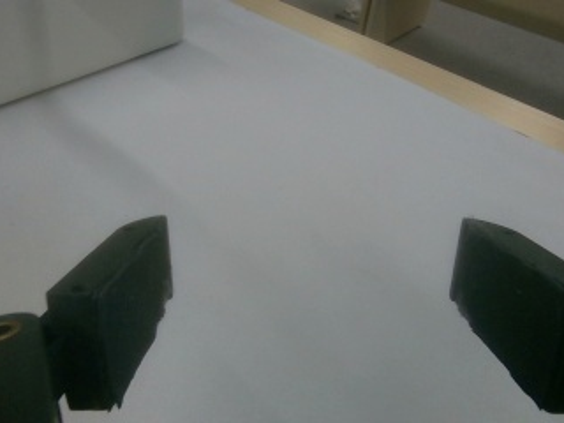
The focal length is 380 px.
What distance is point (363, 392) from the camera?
0.189 metres

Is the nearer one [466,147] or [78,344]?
[78,344]

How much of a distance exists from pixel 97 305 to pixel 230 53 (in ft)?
1.281

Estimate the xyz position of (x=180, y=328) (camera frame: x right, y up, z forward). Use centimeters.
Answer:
(-5.4, -6.3, 20.5)

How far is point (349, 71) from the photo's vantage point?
1.303ft

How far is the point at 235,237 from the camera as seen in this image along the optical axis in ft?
0.810

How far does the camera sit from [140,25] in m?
0.366

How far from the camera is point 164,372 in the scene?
0.623 feet

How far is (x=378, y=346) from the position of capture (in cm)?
20.4

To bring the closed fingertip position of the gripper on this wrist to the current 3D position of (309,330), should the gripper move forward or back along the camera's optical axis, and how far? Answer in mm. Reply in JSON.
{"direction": "forward", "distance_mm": 96}

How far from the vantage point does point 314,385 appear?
190 millimetres

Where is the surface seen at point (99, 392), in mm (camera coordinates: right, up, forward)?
(-32, -32, 67)

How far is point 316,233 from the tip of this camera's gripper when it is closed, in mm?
141

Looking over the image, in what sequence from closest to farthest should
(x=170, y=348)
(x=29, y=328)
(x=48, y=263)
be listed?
(x=29, y=328) < (x=170, y=348) < (x=48, y=263)

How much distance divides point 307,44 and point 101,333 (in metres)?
0.426

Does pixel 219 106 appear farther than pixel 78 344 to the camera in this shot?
Yes

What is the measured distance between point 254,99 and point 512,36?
2.355 meters

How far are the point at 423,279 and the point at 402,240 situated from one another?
0.030 meters

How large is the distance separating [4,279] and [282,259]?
16.2 cm

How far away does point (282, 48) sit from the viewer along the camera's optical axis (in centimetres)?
42.1

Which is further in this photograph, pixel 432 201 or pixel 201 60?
pixel 201 60

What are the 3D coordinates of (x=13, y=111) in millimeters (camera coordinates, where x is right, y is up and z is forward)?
(-228, 84, 319)

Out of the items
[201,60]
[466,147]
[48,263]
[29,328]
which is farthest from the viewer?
[201,60]

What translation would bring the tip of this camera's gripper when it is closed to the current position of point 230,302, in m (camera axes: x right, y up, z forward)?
(-0.037, -0.045, 0.104)

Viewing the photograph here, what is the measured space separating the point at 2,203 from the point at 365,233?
244 millimetres

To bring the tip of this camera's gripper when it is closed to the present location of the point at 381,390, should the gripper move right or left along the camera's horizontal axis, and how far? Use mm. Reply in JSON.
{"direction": "right", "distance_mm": 42}

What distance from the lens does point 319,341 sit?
0.205m
